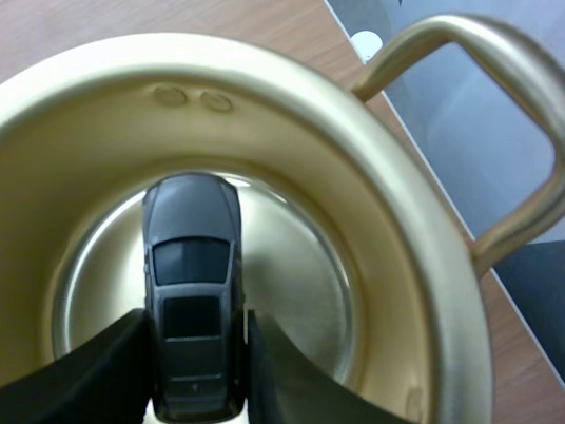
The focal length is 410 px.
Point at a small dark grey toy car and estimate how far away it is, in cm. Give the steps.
Pixel: (192, 291)
Edge pixels: (145, 300), (242, 298)
Size in the image = √((242 − 145)² + (300 − 298)²) = 97 px
Actual size ≈ 2.5 cm
Depth = focal length × actual size / size in the image = 410 × 2.5 / 97 = 10.6 cm
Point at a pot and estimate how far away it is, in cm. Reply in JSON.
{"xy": [22, 210], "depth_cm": 14.0}
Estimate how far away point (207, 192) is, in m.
0.111
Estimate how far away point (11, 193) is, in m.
0.132
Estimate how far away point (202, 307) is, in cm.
10.4
